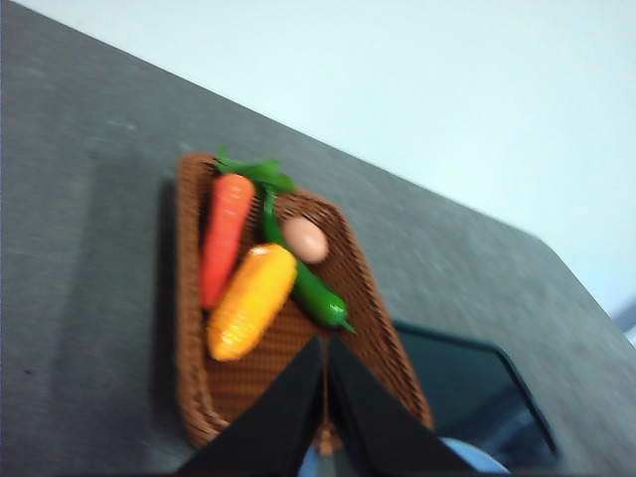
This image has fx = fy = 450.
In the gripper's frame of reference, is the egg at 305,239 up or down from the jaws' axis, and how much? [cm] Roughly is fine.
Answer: 10 down
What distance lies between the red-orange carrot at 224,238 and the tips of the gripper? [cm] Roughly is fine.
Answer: 29
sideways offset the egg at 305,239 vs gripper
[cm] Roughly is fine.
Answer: 2 to the left
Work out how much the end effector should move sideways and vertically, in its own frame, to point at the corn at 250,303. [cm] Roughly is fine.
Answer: 6 to the left; 10 down
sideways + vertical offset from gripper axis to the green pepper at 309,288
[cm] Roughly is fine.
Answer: 2 to the left; 12 down
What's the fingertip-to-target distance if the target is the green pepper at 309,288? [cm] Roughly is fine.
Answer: 31
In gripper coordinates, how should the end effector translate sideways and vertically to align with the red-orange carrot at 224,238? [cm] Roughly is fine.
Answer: 9 to the left; 7 down
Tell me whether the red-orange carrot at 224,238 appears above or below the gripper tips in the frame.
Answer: above
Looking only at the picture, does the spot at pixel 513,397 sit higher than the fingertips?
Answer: no
